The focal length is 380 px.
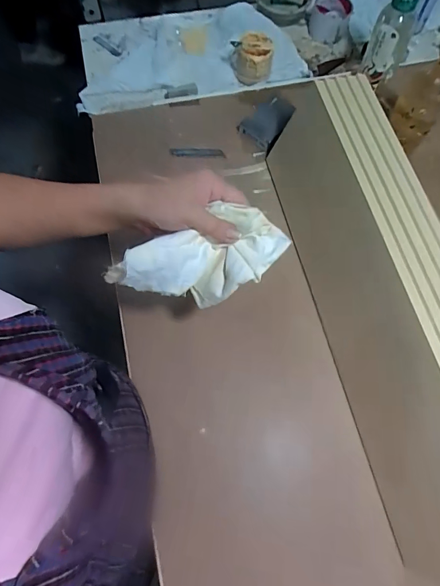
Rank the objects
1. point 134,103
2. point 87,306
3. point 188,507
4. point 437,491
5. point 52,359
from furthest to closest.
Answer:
point 134,103
point 87,306
point 188,507
point 437,491
point 52,359

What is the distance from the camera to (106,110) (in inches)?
29.41

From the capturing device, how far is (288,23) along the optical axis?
836mm

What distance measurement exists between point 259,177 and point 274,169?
3.5 centimetres

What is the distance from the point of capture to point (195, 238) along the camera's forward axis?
41.8 cm

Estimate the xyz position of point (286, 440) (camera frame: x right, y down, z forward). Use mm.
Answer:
(89, 199, 517)

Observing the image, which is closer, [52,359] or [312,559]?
[52,359]

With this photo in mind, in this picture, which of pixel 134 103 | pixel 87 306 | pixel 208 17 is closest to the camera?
pixel 87 306

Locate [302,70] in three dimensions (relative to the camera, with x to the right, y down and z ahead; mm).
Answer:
(166, -450, 777)

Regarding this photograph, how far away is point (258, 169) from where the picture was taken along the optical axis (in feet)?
2.252

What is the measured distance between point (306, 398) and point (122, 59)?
0.781 meters

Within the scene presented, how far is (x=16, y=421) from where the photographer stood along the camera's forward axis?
0.845 feet

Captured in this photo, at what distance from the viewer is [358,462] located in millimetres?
492

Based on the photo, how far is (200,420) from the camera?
535 mm

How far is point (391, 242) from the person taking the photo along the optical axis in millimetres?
470

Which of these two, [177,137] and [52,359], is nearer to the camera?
[52,359]

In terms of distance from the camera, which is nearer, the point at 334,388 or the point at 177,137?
the point at 334,388

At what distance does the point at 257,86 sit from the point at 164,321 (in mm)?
521

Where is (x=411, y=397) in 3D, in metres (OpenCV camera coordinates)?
(0.232, 0.127, 0.466)

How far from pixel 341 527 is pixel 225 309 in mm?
315

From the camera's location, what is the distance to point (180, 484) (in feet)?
1.726

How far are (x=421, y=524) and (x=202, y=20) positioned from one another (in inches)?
40.89

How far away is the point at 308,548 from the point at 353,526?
6.3 cm
